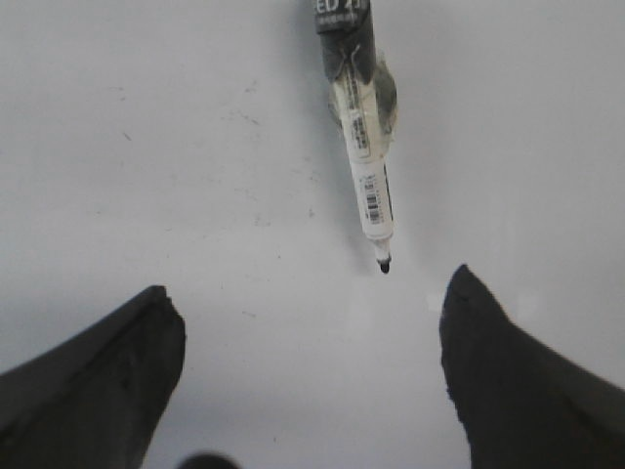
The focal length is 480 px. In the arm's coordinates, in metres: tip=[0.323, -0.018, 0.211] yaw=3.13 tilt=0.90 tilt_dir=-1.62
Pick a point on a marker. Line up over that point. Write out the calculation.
Marker: at (363, 95)
Spot straight below the gripper: (280, 446)
Gap right in the image ≈ 0.020 m
Gap up in the image ≈ 0.101 m
Image right, in the arm's axes = (cos(yaw), sin(yaw)) = (cos(3.13), sin(3.13)) = (-1.000, 0.012)
Image up, in the arm's axes = (-sin(yaw), cos(yaw)) = (-0.012, -1.000)
Move = gap right × image right + gap up × image up = 0.020 × (-1.000, 0.012) + 0.101 × (-0.012, -1.000) = (-0.021, -0.101) m
Target = tip + move = (0.323, -0.018) + (-0.021, -0.101) = (0.302, -0.119) m
Length of the move = √((-0.021)² + (-0.101)²) = 0.103 m
Already lined up (within 0.02 m)? 0.103 ≥ 0.02, so no
